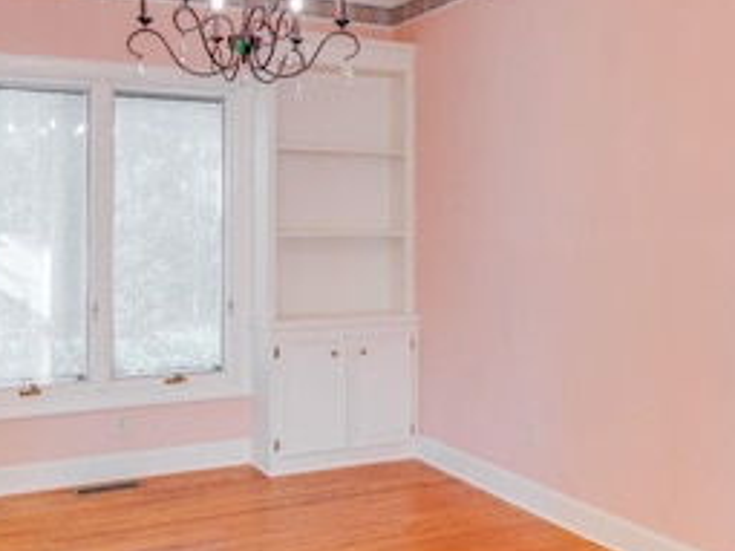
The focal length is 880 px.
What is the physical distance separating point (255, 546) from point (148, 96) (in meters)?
2.43

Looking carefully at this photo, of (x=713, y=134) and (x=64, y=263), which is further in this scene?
(x=64, y=263)

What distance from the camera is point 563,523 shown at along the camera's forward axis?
13.3 ft

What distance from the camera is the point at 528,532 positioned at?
13.1 ft

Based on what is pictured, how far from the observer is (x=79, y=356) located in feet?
15.2

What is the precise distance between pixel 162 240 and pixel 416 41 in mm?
1849

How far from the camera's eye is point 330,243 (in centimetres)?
519

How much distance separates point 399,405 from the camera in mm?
5129

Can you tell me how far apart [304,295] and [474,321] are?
103 centimetres

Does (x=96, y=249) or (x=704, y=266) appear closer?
(x=704, y=266)

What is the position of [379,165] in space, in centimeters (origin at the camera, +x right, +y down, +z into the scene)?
(6, -66, 529)

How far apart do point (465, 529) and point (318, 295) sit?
5.57ft

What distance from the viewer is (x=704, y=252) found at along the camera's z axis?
3.34 meters

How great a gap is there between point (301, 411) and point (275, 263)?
0.82 m

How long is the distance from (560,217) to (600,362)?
0.67 m

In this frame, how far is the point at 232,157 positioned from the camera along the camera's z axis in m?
4.95

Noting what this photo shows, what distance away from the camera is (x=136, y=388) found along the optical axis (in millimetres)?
4709

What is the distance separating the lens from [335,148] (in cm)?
497

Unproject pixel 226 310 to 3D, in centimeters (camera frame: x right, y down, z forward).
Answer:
(-81, 19, 498)

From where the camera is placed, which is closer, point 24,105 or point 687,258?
point 687,258

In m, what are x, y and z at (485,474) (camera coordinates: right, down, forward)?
(0.60, 1.02, 4.61)
